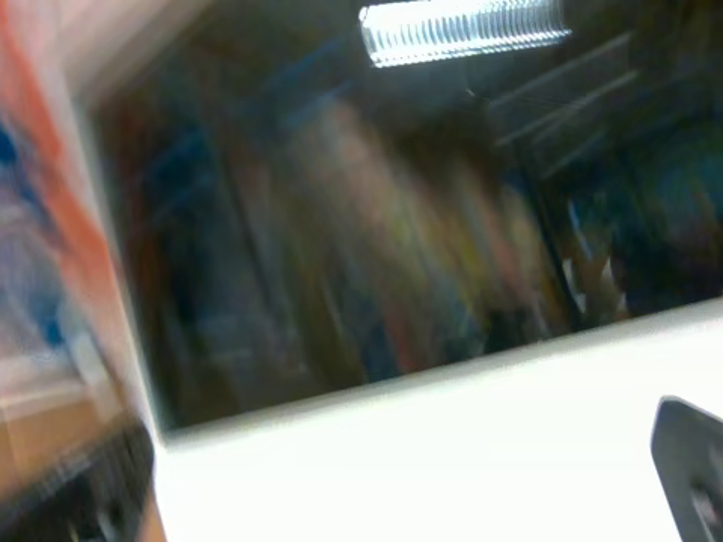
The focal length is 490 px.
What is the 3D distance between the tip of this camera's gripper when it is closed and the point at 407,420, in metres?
0.63

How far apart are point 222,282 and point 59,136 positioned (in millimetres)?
416

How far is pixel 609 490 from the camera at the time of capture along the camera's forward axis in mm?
561

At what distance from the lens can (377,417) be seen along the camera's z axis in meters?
0.72

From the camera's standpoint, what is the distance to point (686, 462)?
0.08m

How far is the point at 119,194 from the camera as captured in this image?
0.89 m

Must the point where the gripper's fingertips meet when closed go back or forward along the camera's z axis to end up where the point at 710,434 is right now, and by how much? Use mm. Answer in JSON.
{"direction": "back", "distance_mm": 22}

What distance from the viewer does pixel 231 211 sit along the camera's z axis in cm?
78.9

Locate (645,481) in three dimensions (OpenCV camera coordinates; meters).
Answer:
(0.325, 0.240, 0.538)

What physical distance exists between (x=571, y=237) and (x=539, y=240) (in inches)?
1.45

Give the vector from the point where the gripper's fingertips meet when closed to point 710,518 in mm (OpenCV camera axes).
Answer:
(53, 7, -17)

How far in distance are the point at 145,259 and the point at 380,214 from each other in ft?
1.49

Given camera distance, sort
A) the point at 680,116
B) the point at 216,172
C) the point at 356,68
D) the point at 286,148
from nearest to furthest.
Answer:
1. the point at 680,116
2. the point at 356,68
3. the point at 286,148
4. the point at 216,172

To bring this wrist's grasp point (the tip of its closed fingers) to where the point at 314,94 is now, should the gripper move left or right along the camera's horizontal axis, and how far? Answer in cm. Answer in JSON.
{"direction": "left", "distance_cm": 7.2}

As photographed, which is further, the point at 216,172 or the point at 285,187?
the point at 216,172

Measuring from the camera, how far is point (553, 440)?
23.30 inches

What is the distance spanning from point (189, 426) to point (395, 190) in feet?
1.86

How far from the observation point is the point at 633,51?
52.6 centimetres

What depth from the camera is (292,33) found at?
71.0 cm

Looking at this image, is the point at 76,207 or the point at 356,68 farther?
the point at 76,207

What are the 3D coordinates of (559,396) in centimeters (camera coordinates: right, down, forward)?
(24.4, 15.5, 58.7)

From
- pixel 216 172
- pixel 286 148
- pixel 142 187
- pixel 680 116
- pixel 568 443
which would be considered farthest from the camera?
pixel 142 187

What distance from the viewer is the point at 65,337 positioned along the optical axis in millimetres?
840

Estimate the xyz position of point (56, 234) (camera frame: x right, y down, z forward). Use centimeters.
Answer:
(-51.7, -6.3, 85.5)

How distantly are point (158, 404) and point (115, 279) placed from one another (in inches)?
9.53

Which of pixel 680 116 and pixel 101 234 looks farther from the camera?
pixel 101 234

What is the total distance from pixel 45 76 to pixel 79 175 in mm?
203
